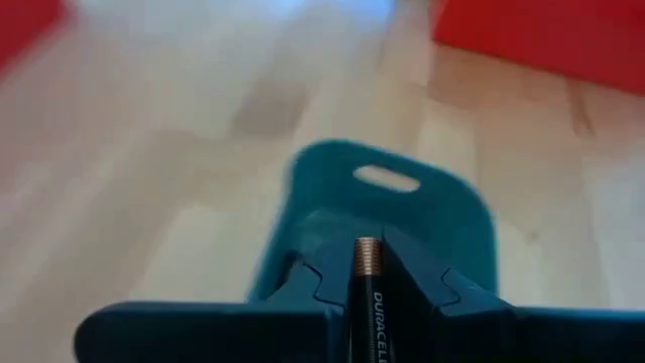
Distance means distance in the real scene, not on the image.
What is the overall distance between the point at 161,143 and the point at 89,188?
5.1cm

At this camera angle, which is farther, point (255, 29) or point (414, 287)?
point (255, 29)

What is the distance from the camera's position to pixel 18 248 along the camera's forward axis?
176 millimetres

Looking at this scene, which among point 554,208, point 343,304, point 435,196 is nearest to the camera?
point 343,304

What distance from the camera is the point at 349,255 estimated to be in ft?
0.269

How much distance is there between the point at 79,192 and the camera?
0.198 m

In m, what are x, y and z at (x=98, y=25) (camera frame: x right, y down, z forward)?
(-0.192, -0.134, 0.273)

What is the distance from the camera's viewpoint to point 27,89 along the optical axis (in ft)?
0.753

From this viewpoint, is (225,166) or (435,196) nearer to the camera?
(435,196)

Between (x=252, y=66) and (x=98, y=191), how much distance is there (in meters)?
0.152

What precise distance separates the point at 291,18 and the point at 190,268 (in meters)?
0.255

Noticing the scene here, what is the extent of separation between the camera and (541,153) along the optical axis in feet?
0.907

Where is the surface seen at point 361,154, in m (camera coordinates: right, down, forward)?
(0.019, -0.016, 0.170)

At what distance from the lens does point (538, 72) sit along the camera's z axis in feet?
1.106

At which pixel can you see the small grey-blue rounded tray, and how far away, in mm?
(442, 218), 181 mm

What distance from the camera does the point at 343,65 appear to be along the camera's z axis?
0.296 metres

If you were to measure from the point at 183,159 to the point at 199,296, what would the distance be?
9.3cm

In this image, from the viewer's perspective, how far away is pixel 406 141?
259 mm
